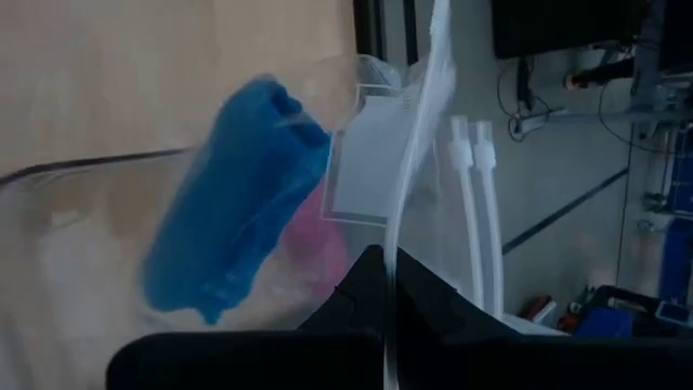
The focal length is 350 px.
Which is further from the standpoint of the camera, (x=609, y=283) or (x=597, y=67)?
(x=609, y=283)

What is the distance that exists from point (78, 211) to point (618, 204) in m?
4.589

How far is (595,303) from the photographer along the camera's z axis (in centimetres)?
311.2

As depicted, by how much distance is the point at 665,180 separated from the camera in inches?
155.00

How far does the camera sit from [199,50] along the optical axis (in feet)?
0.780

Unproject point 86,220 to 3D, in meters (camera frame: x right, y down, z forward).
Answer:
(-0.156, 0.014, 0.208)

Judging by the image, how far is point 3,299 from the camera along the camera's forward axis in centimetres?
19.1

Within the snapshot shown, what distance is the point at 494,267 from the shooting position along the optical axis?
0.672 feet

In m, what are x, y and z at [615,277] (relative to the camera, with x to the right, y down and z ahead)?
(2.997, 0.913, 3.933)

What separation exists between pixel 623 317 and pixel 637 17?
6.317 ft

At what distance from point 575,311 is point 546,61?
216.3 centimetres

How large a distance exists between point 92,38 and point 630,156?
180.23 inches

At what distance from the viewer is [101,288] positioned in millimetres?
217

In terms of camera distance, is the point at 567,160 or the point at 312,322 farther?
the point at 567,160

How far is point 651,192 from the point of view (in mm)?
4074

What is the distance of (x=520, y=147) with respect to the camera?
85.02 inches

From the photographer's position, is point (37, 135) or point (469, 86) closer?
point (37, 135)

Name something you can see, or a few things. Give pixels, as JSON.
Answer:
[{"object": "roll", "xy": [234, 234]}]
